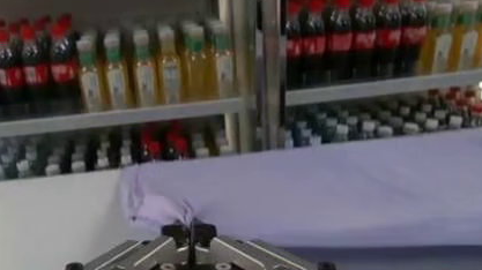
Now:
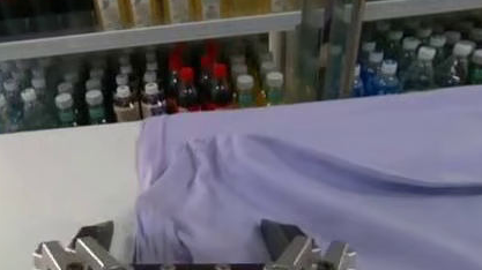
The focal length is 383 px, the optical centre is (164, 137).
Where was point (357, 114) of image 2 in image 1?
[249, 160]
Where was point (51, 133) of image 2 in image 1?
[57, 176]
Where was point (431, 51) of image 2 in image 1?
[345, 127]
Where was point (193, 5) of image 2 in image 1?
[159, 94]
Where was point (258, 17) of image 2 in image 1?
[208, 103]
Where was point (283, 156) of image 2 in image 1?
[200, 183]
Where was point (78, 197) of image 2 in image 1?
[77, 208]
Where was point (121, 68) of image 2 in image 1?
[101, 143]
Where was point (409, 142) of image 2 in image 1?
[274, 174]
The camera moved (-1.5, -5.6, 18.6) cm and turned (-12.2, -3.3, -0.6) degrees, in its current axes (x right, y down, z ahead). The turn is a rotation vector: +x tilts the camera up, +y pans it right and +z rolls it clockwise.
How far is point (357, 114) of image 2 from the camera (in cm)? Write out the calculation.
Match in image 1: (249, 160)
Lens distortion: small
Without the rotation = (249, 160) rotated by (12.2, 3.3, 0.6) degrees = (274, 79)
Parallax in x = 274 - 357 = -83 px
Pixels from centre = 274 - 164 = 110 px
Depth = (focal length · move right - pixels from centre · move ahead) / parallax = (383 · (-1.5) - 110 · 18.6) / (-83) = (-574.5 - 2046) / (-83) = -2620.5 / (-83) = 31.6 cm
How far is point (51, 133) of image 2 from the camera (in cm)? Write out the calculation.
Match in image 1: (57, 176)
Lens distortion: small
Without the rotation = (57, 176) rotated by (12.2, 3.3, 0.6) degrees = (80, 93)
Parallax in y = 93 - 133 = -40 px
Pixels from centre = 93 - 137 = -44 px
Depth = (focal length · move down - pixels from centre · move ahead) / parallax = (383 · (-5.6) - (-44) · 18.6) / (-40) = (-2144.8 - (-818.4)) / (-40) = -1326.4 / (-40) = 33.2 cm
